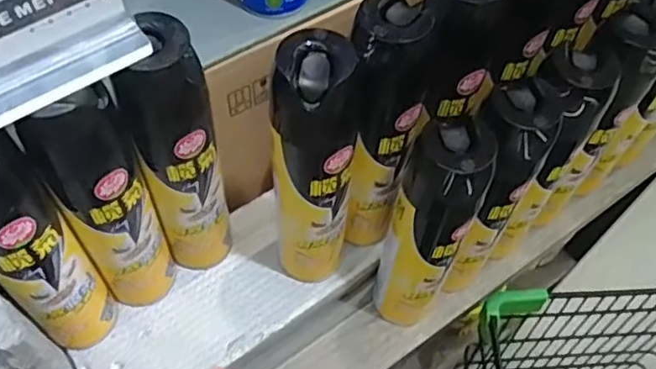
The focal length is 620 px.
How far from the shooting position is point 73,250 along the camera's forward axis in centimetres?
48.2

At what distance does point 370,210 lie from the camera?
58.3cm

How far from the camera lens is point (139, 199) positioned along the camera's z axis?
47.8cm

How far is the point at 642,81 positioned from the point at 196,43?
1.230ft

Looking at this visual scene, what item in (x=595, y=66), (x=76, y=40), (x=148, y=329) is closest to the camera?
(x=76, y=40)

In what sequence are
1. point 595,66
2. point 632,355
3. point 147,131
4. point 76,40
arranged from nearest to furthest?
point 76,40
point 147,131
point 595,66
point 632,355

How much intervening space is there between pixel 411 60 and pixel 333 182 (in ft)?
0.363

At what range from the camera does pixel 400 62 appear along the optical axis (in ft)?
1.430

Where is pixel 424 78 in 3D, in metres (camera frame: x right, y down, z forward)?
(0.073, -0.080, 0.468)

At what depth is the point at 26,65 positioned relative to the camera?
0.371 metres

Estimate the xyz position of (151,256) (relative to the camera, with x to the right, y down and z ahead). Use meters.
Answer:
(-0.152, 0.062, 0.536)

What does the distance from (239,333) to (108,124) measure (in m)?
0.258

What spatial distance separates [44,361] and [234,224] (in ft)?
0.728

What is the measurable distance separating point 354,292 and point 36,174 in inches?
13.53

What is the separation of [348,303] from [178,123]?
301 millimetres

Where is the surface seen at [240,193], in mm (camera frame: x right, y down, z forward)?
(-93, 10, 659)

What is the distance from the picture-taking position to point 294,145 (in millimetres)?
449

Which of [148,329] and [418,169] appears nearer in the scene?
[418,169]

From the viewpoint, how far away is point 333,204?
0.510m

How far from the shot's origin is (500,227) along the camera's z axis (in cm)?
56.5

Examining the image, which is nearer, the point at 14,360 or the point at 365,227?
the point at 14,360

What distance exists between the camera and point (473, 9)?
451 mm

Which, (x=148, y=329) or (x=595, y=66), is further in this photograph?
(x=148, y=329)
